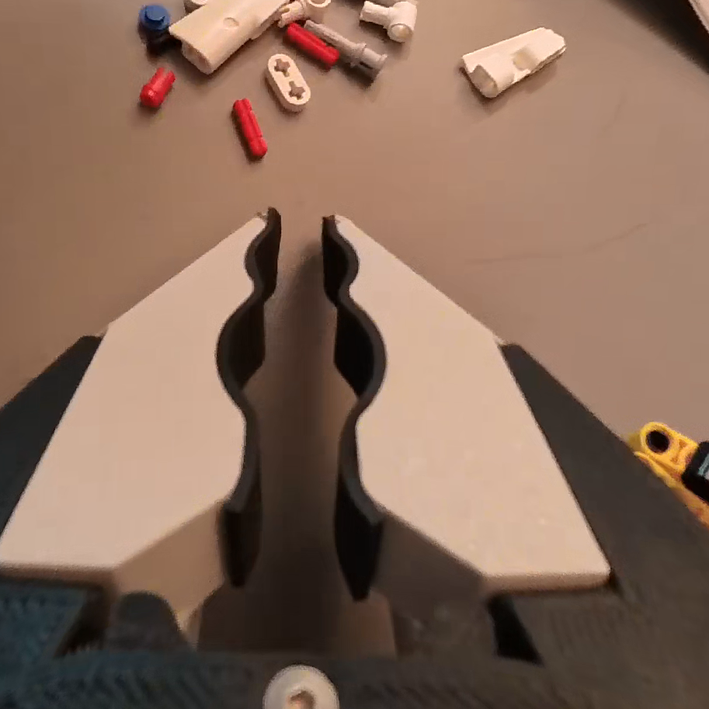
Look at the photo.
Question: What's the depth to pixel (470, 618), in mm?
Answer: 64 mm

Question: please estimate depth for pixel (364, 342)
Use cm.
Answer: 10.0 cm

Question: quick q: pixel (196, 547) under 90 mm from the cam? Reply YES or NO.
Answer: YES

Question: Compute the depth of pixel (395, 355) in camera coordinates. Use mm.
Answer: 93 mm

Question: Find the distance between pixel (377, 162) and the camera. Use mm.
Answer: 165 mm

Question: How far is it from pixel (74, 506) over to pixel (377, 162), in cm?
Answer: 12.3 cm

